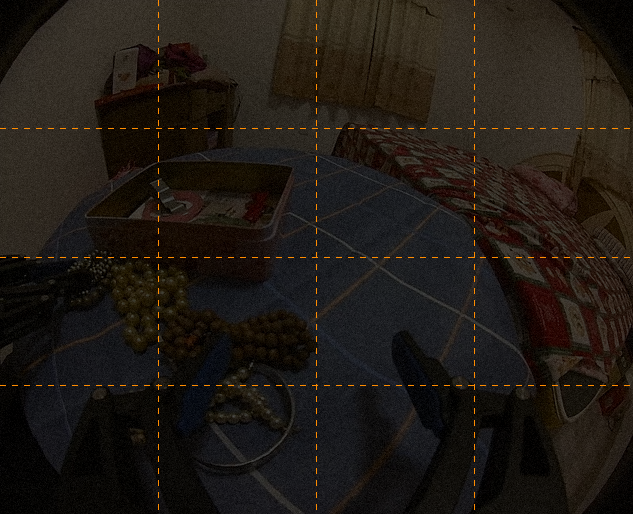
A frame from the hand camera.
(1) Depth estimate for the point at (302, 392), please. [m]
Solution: 0.124 m
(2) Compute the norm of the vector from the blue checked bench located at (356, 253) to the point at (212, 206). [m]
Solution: 0.178 m
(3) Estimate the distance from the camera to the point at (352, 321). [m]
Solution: 0.168 m
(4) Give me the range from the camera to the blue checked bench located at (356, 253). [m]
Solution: 0.230 m
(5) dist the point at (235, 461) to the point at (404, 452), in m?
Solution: 0.085 m
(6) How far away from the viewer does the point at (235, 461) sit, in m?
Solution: 0.085 m
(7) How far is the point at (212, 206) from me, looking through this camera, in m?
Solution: 0.270 m
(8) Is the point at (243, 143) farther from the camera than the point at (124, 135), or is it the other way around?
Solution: The point at (243, 143)
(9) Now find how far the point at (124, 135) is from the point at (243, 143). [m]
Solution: 1.360 m
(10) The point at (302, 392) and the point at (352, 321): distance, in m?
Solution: 0.065 m
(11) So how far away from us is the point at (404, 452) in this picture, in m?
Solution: 0.092 m
